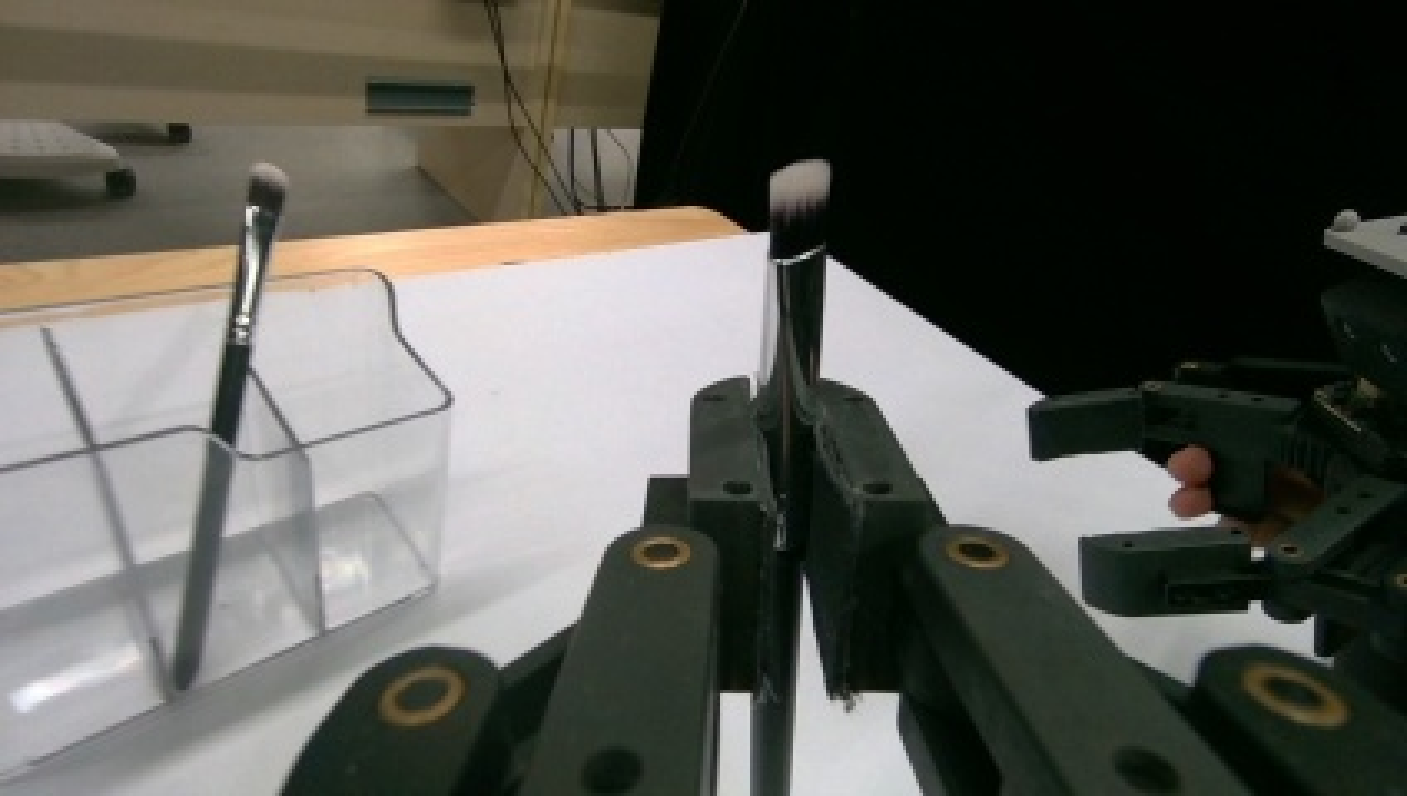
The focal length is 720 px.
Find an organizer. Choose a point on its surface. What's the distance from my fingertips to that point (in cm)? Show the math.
Where the fingertips would meet: pixel (766, 444), depth ≈ 11.4 cm
Organizer: pixel (111, 363), depth ≈ 19.5 cm
Ahead = object depth - fingertip depth = 19.5 - 11.4 = 8.1 cm
Right of the fingertips ≈ -17.2 cm
Down from the fingertips ≈ -1.7 cm
Distance = √(ahead² + right² + down²) = √(8.1² + (-17.2)² + (-1.7)²) = 19.1 cm
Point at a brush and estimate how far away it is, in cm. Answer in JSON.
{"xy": [267, 177], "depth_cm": 20.6}
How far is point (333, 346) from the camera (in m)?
0.236
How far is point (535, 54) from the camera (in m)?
1.528
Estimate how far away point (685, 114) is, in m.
1.475
